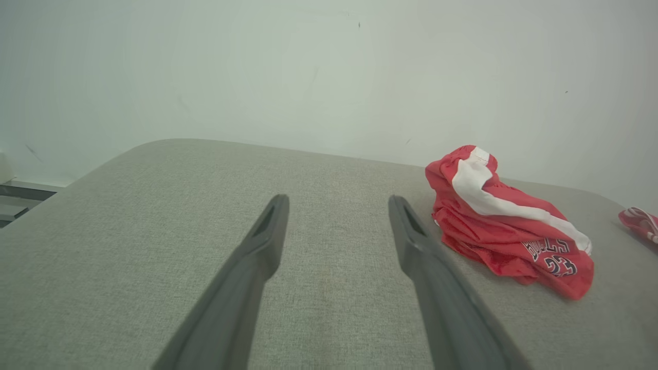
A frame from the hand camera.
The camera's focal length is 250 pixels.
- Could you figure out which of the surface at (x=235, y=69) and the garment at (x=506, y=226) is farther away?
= surface at (x=235, y=69)
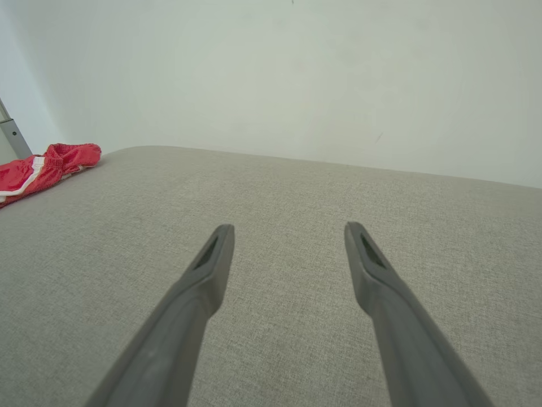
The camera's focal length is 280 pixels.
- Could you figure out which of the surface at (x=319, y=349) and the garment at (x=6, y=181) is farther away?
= garment at (x=6, y=181)
